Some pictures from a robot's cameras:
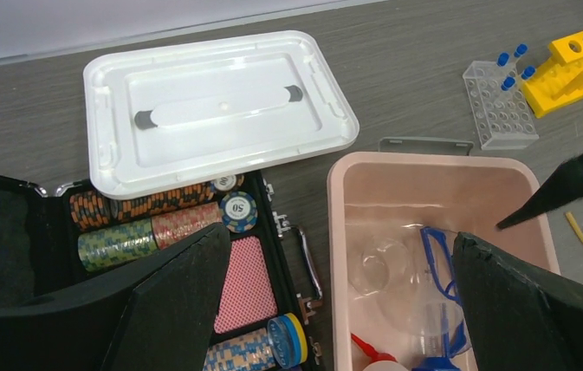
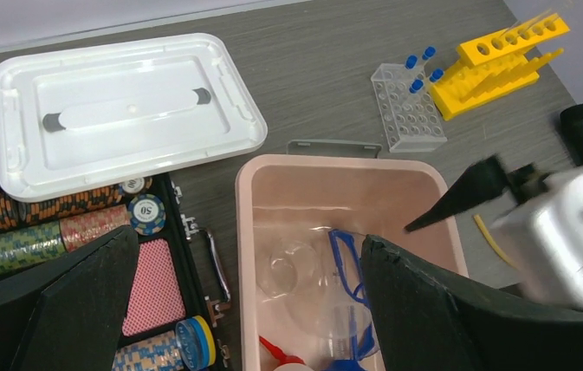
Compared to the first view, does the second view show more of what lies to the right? yes
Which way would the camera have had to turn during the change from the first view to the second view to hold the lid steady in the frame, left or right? left
